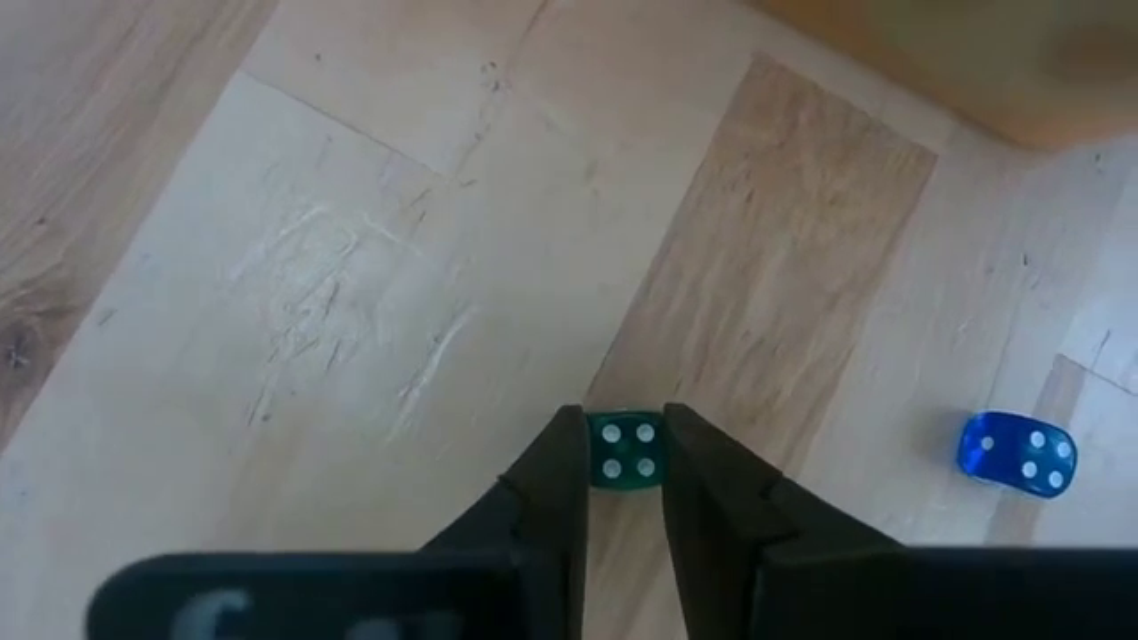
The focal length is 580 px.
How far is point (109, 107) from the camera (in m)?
0.105
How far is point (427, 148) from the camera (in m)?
0.111
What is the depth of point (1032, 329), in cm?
12.5
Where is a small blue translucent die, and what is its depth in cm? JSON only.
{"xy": [1019, 452], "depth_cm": 10.9}
